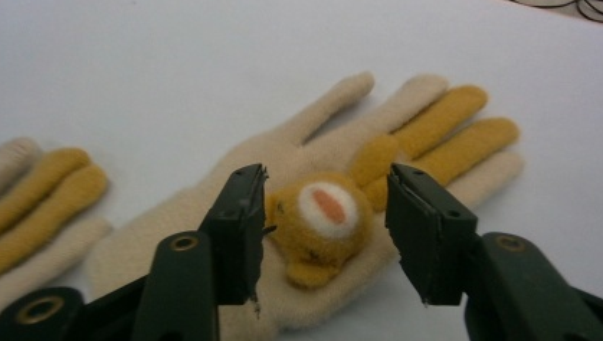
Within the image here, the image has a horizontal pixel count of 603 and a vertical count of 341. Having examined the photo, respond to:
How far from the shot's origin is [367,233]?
13.0 cm

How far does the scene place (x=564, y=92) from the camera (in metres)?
0.189

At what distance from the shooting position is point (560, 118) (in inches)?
7.06

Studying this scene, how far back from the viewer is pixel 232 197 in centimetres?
8.0

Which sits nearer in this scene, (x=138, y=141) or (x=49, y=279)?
(x=49, y=279)

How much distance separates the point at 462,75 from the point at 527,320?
18.2 cm

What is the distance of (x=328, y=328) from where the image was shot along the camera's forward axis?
0.413ft

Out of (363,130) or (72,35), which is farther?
(72,35)

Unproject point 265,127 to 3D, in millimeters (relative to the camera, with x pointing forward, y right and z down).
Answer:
(176, -20, -24)

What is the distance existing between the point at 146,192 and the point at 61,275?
5.0cm

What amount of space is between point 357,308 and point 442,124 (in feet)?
0.339

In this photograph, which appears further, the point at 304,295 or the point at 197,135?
the point at 197,135

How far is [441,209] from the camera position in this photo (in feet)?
0.237

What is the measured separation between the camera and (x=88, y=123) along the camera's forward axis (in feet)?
0.590

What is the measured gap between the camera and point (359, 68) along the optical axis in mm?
199

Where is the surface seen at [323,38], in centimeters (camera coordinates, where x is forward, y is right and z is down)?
(21.5, 1.5, -9.1)

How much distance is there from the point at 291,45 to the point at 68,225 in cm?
16.5

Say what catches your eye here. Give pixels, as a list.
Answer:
- glove (313, 177)
